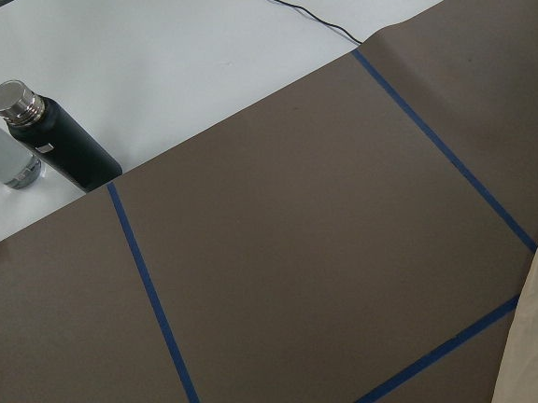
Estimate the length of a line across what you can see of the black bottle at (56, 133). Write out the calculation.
Physical size ≈ 6.5 cm
Edges: (39, 156), (69, 117)
Size in the image = √((69 - 39)² + (156 - 117)²) = 49 px
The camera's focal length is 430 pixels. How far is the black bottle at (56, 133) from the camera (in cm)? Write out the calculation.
Distance = focal length · physical size / size in the image = 430 · 6.5 / 49 = 57.0 cm
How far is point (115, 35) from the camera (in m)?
0.890
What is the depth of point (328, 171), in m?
0.561
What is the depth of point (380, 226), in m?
0.517
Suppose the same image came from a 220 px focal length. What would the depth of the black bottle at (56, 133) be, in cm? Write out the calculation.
Distance = focal length · physical size / size in the image = 220 · 6.5 / 49 = 29.2 cm
